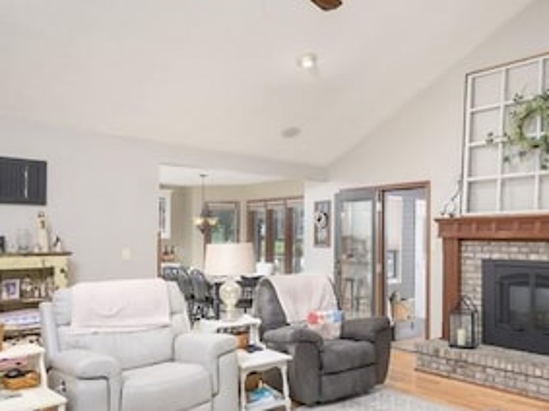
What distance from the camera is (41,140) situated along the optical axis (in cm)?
575

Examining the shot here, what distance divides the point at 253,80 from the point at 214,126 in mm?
936

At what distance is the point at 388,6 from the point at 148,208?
131 inches

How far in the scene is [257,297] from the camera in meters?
4.73

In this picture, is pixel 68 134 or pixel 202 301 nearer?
pixel 68 134

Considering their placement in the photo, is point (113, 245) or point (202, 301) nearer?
point (113, 245)

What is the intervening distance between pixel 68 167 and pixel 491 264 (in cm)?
431

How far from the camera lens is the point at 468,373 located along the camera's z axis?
15.1 ft

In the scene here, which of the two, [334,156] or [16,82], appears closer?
[16,82]

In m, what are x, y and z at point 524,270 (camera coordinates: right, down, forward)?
(2.37, 0.62, 4.66)

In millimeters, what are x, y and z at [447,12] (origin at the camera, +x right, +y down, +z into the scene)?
(1672, -1841, 4995)

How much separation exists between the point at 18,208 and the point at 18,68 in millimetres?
1352

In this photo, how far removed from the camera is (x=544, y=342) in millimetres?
4421

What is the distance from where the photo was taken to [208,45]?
193 inches

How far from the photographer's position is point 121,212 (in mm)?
6119

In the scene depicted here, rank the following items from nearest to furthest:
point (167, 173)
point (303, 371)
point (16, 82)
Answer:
point (303, 371)
point (16, 82)
point (167, 173)

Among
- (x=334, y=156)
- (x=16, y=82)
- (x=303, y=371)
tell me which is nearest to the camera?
(x=303, y=371)

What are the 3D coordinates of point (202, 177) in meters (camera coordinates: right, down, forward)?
(-1.16, -0.46, 9.99)

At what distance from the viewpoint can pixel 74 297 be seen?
3.92 meters

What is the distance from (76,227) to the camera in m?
5.87

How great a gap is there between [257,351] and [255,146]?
10.4ft

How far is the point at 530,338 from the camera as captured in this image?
14.9 feet

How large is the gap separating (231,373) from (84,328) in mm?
1004
